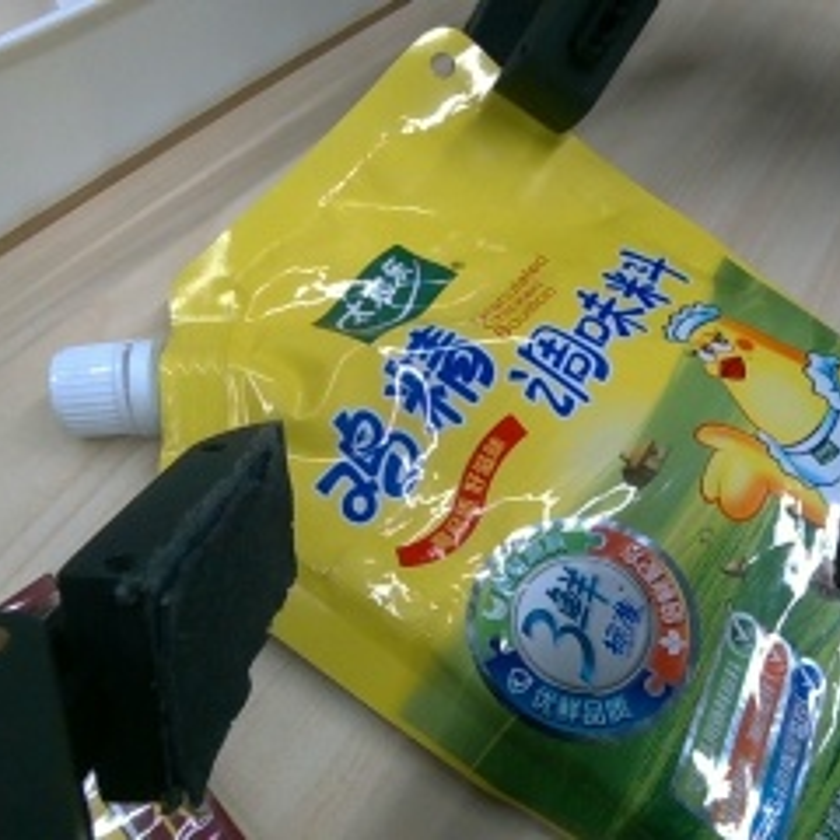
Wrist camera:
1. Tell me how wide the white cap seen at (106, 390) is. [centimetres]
2.1 centimetres.
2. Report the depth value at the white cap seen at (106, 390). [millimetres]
157 millimetres.
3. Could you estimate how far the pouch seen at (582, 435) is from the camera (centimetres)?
16.2 centimetres.
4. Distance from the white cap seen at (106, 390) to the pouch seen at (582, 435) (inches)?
3.9 inches.
